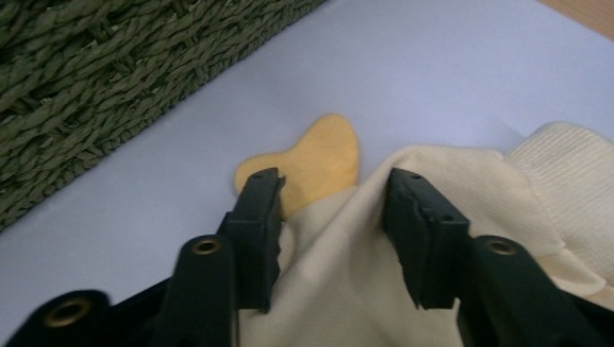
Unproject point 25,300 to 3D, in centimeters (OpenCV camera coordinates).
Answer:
(-8.6, 3.9, 9.5)

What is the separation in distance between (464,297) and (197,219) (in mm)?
83

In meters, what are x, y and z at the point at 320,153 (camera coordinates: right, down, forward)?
(0.005, -0.006, 0.102)

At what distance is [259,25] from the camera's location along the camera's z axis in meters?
0.128

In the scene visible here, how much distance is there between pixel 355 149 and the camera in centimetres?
11.5

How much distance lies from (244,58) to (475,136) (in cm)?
10.3

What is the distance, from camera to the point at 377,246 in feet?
0.300

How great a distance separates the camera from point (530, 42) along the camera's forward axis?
0.153 m

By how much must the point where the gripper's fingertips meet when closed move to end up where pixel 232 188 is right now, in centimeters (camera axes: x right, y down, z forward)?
(-3.5, -0.1, 0.1)

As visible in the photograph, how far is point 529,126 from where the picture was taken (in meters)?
0.132

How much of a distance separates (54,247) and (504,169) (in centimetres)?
14.7

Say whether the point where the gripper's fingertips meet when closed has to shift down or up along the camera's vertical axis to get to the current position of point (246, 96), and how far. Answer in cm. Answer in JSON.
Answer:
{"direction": "up", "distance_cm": 3.9}

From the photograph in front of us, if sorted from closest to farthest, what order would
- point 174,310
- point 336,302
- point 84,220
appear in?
1. point 174,310
2. point 336,302
3. point 84,220

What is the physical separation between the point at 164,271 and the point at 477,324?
0.089 metres

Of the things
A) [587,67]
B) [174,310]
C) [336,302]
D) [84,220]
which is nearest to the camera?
[174,310]

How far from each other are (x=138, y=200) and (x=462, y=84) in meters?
0.141

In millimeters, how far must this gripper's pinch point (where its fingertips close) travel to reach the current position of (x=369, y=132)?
32

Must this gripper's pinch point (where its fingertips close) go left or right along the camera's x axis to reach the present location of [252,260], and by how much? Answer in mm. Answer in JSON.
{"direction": "left", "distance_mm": 20}

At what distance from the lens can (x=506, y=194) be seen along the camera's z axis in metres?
0.096

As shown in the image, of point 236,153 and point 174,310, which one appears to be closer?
point 174,310

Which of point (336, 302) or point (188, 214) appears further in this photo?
point (188, 214)

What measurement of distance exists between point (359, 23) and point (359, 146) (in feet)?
0.223

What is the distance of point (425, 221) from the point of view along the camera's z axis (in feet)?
0.232

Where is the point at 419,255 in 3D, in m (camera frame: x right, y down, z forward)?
(0.026, 0.019, 0.072)

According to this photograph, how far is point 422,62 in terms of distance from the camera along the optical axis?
0.143 metres

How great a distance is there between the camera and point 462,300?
6.6cm
